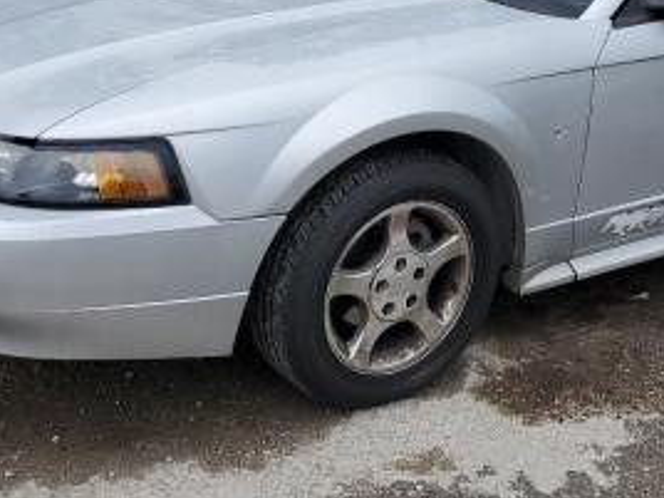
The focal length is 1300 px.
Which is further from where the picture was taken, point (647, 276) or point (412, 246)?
point (647, 276)

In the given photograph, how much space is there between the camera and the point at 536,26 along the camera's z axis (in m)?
3.48

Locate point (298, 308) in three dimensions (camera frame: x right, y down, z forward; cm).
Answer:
(-8, 14, 323)

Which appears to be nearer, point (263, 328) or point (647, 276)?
point (263, 328)

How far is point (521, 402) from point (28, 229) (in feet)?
4.79

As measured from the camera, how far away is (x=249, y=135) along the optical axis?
3.05 meters

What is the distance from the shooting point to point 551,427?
353cm

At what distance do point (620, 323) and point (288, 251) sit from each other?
1.38 m

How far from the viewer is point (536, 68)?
11.2ft

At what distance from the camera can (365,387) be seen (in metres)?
3.48

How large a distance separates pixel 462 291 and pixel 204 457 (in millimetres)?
815

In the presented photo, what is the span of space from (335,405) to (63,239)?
0.91 meters

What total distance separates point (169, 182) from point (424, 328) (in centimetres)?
90

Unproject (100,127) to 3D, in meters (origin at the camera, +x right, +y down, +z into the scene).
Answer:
(-0.53, -0.28, 2.99)

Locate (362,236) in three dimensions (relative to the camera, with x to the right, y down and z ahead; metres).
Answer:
(0.08, -0.03, 3.34)

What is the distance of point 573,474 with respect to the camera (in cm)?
334

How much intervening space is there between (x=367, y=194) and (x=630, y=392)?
1.06 m

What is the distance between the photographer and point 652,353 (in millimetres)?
3942

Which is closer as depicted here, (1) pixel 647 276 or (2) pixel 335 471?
(2) pixel 335 471

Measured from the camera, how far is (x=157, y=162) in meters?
3.00

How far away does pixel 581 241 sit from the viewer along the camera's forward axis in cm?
374
